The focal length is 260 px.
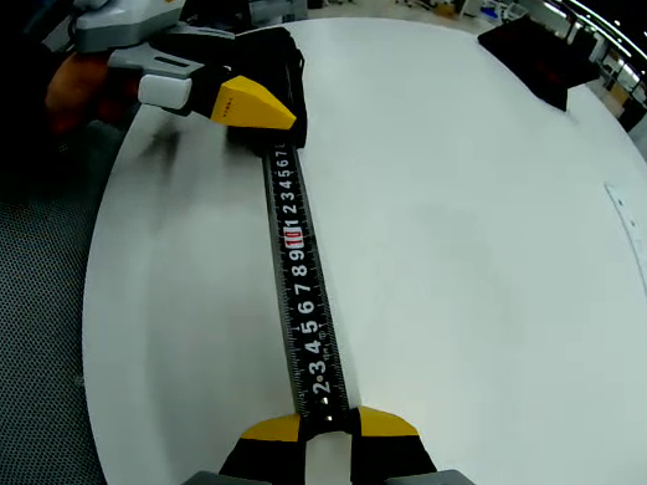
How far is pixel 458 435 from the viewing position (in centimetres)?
10.2

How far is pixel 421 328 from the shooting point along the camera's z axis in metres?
0.13

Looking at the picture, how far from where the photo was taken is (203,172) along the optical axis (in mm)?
189

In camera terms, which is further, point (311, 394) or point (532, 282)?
point (532, 282)

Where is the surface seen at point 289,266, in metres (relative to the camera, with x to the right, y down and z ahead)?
(-0.016, 0.012, 0.126)

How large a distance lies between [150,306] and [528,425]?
26.0 centimetres

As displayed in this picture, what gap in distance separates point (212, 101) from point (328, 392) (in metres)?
0.17

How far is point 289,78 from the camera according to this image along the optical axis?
0.520 feet

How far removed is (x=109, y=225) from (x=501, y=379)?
31.8 cm

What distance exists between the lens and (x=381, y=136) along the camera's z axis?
0.19 m

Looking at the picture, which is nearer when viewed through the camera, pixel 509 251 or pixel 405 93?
pixel 509 251

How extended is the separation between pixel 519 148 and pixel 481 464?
0.26 metres

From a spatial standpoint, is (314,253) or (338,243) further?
(338,243)

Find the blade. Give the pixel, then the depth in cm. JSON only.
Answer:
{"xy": [298, 275], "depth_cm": 12.4}

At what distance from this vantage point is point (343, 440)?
0.347 ft

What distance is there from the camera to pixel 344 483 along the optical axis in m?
0.10

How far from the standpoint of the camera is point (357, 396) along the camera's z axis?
0.12 meters

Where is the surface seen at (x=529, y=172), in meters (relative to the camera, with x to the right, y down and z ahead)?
(0.183, -0.072, 0.178)
